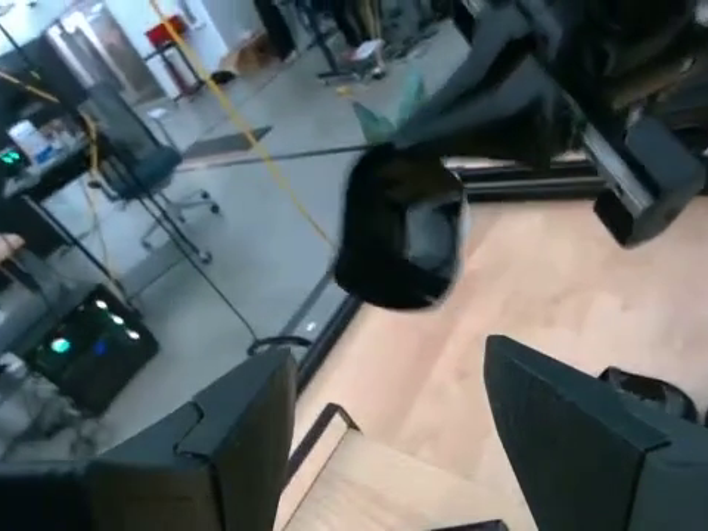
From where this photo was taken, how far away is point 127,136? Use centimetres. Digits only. 315
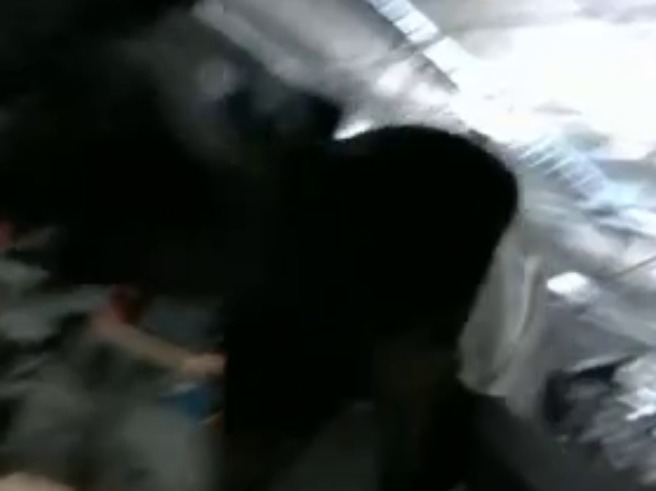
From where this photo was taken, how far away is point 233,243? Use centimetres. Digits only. 17
